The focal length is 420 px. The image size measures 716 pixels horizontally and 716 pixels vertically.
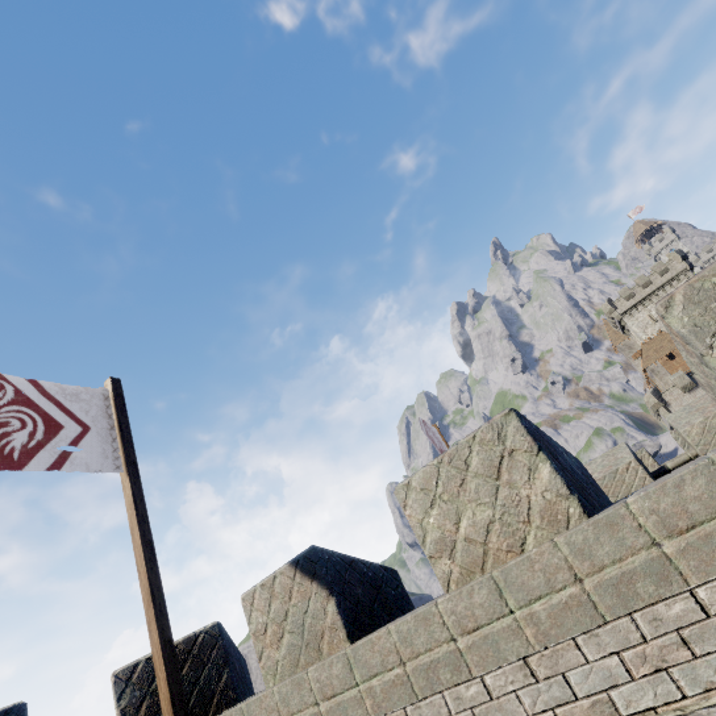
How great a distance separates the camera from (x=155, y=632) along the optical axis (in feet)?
15.4

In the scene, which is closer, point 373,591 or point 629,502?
point 629,502

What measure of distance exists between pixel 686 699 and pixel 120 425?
6627 millimetres

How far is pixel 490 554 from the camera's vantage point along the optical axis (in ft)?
10.6

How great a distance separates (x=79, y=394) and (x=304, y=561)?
4162 mm

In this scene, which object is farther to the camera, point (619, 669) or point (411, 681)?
point (411, 681)

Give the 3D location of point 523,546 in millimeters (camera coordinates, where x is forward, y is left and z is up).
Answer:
(3100, -1260, -1451)

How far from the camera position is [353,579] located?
4367 mm

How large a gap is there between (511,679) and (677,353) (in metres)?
65.4

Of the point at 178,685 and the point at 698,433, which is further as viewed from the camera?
the point at 698,433

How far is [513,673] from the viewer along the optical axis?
2.73 m

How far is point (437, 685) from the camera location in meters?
3.00

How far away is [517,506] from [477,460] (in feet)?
1.54

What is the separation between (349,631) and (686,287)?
400 centimetres

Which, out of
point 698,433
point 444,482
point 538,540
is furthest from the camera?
point 698,433

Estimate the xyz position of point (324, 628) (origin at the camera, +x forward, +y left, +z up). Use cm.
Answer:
(402, 33, -269)

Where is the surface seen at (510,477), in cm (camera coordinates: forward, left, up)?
(326, -121, -96)

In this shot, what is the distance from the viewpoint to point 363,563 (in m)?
4.64

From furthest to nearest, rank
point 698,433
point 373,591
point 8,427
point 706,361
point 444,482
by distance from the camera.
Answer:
point 698,433, point 8,427, point 373,591, point 444,482, point 706,361

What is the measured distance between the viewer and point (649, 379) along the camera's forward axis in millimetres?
61885

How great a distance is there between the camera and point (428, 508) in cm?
361

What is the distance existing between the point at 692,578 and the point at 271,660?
4.01 meters

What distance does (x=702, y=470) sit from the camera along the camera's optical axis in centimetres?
237
